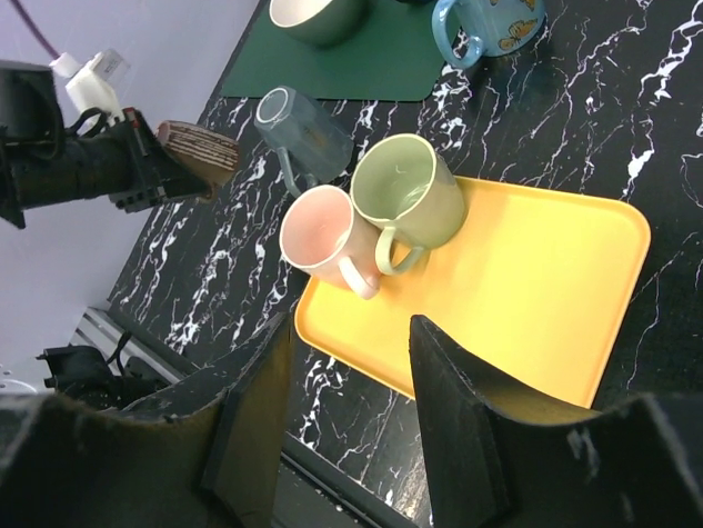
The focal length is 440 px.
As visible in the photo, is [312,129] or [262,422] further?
[312,129]

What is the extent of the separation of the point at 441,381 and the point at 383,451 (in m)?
0.34

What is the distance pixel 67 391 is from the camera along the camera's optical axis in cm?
46.3

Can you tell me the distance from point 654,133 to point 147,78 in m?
0.76

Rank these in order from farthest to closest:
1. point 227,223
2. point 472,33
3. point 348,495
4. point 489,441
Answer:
point 227,223 > point 472,33 > point 348,495 > point 489,441

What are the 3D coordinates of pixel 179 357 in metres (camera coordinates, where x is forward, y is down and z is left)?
(0.605, 0.130, 0.240)

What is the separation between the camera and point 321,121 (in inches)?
20.02

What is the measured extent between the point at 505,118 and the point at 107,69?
0.41 metres

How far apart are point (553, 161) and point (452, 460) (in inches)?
15.42

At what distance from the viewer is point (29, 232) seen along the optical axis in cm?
68.3

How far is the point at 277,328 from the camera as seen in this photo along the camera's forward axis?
0.415 feet

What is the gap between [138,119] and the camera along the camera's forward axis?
44.4 centimetres

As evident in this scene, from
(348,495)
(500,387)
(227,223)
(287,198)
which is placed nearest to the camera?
(500,387)

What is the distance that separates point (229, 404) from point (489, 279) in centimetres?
35.6

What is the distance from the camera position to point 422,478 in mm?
374

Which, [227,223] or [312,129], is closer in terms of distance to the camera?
[312,129]

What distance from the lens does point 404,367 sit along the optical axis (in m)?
0.41

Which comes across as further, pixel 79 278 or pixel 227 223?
pixel 79 278

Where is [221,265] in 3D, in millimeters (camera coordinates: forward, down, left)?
(624, 2, 186)

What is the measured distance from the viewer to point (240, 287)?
0.58 m

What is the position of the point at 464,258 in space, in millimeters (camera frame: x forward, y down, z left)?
(420, -5, -110)

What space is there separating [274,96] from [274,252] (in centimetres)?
19.2

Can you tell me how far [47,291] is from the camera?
28.42 inches
